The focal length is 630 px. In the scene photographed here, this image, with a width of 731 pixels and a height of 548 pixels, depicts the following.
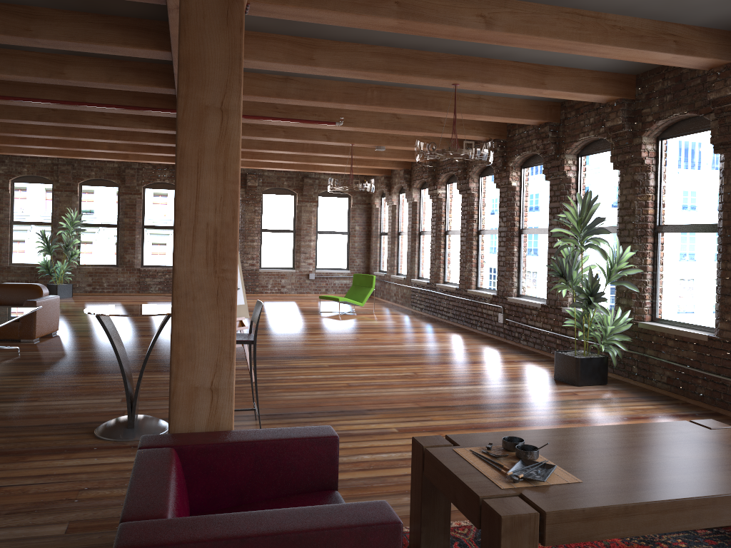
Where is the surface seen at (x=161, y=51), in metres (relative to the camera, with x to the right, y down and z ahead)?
(-1.82, -1.73, 5.63)

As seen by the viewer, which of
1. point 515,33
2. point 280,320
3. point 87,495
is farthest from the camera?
point 280,320

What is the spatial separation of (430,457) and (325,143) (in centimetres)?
836

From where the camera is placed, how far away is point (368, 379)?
676 cm

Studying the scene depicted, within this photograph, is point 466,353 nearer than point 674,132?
No

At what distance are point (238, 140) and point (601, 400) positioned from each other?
4.73m

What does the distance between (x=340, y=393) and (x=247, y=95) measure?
356 cm

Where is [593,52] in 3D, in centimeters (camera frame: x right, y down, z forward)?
(192, -162, 533)

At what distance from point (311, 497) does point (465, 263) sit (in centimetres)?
879

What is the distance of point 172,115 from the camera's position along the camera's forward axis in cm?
859

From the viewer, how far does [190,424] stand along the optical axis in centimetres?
289

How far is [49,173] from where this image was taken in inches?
595

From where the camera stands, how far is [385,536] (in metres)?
1.97

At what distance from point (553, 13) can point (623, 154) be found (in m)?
2.66

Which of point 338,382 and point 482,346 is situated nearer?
point 338,382

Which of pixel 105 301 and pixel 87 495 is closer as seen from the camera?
pixel 87 495

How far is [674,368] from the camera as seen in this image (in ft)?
20.8

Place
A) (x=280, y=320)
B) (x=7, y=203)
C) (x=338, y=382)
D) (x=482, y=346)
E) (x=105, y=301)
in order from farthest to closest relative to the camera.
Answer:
1. (x=7, y=203)
2. (x=105, y=301)
3. (x=280, y=320)
4. (x=482, y=346)
5. (x=338, y=382)

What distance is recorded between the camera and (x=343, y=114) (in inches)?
358

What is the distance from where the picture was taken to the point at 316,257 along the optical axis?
56.0 ft

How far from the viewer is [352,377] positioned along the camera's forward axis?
22.4ft

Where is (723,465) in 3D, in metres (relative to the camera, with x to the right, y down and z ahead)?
(1.54, 0.95, 2.73)

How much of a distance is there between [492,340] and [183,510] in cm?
794
